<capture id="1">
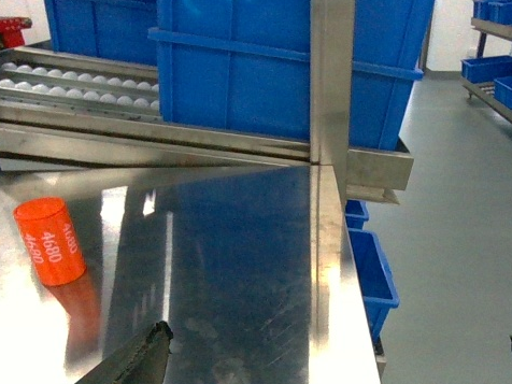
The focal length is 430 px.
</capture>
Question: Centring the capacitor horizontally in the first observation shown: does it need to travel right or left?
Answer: Right

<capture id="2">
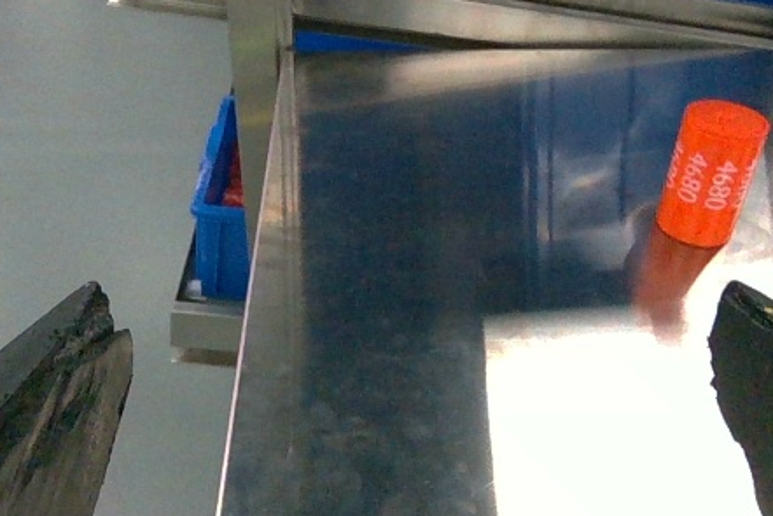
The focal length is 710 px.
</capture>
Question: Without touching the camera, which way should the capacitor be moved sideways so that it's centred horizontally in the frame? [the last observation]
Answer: Left

